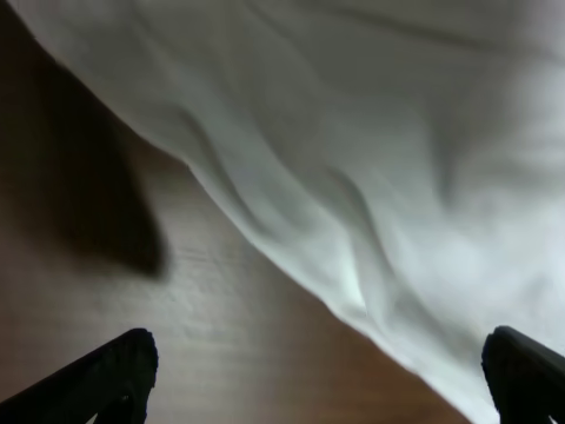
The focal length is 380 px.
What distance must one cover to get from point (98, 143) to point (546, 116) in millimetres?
128

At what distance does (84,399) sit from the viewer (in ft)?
0.23

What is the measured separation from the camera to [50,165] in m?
0.10

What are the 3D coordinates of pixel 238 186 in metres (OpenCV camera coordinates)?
(-0.011, -0.007, 0.104)

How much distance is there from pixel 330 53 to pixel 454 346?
0.12 metres

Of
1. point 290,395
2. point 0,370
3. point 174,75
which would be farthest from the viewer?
point 290,395

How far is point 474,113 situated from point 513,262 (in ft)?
0.20

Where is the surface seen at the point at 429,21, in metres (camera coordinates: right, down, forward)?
(0.038, -0.050, 0.096)

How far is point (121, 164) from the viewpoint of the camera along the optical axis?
0.10 meters

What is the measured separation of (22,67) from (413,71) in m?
0.09

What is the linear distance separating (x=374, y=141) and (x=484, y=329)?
0.305 ft

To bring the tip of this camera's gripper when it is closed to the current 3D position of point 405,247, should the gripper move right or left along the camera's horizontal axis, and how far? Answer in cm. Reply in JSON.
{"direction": "right", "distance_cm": 3.1}

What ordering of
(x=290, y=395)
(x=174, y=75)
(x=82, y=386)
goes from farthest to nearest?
(x=290, y=395)
(x=174, y=75)
(x=82, y=386)

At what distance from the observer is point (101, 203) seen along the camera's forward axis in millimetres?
101

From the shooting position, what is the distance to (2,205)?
97 mm

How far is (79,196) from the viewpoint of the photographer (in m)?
0.10

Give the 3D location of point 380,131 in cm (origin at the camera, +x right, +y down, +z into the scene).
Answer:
(2.8, -2.2, 10.4)

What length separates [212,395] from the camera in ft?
0.44

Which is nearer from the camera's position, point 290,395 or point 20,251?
point 20,251

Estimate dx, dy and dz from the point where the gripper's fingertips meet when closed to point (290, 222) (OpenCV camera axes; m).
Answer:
(-0.007, -0.031, 0.014)

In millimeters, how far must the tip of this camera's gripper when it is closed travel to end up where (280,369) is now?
48

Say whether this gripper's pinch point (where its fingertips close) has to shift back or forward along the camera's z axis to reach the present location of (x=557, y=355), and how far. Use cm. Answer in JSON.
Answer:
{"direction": "back", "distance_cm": 2.5}

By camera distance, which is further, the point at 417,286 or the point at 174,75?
the point at 417,286

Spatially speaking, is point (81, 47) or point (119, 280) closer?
point (81, 47)

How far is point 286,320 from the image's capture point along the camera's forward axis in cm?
12.8

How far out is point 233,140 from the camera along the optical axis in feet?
0.33

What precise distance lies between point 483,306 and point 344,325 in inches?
2.17
